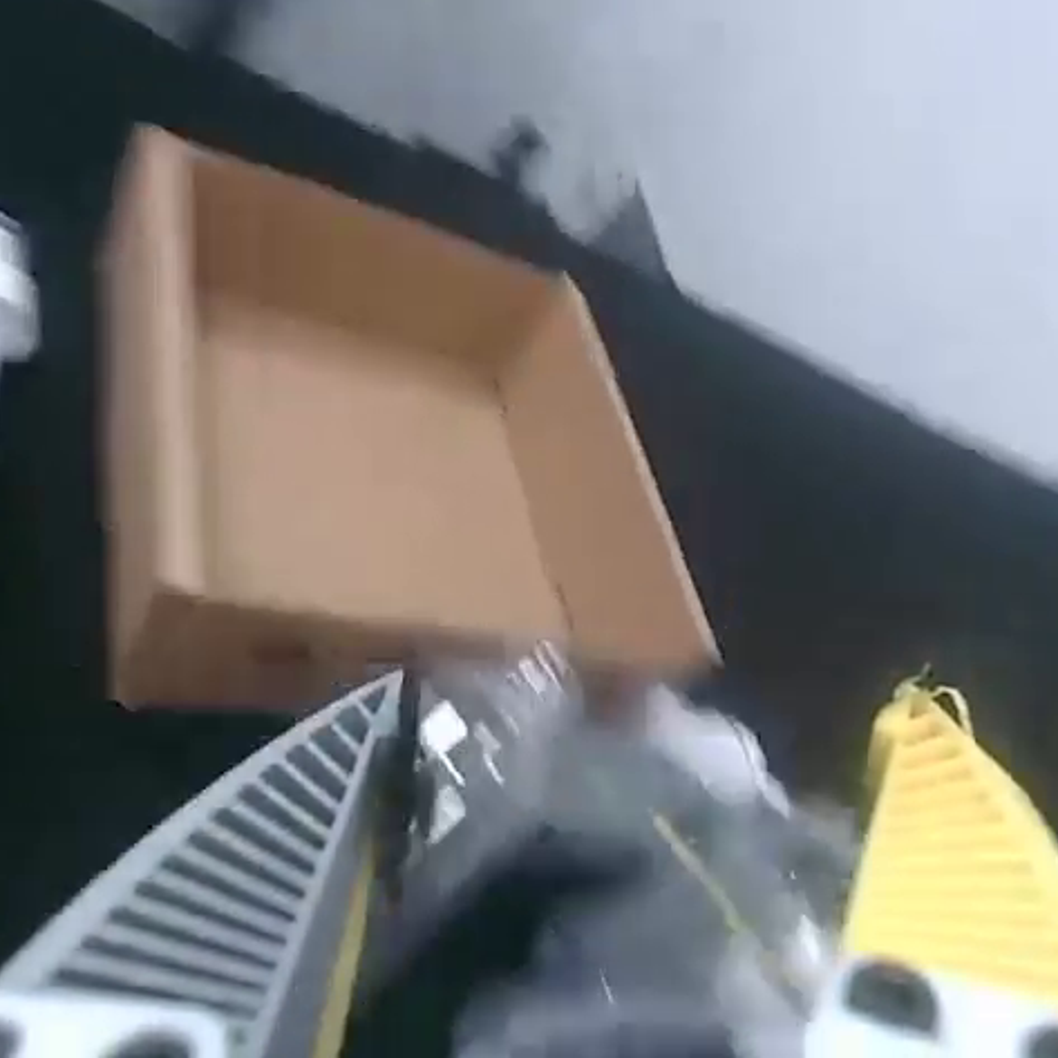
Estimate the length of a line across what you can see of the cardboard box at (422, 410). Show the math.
Actual size: about 16.0 cm
Opposite edges: (107, 422), (621, 404)
Apparent size = sqrt((621 - 107)^2 + (422 - 404)^2) = 514 px
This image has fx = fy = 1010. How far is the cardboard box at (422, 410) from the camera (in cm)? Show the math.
Depth = focal length * actual size / apparent size = 1010 * 16.0 / 514 = 31.4 cm
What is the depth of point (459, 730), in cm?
22.6
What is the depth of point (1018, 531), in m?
0.612
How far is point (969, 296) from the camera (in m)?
0.864
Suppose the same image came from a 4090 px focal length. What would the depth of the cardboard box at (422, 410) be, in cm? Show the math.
Depth = focal length * actual size / apparent size = 4090 * 16.0 / 514 = 127.3 cm
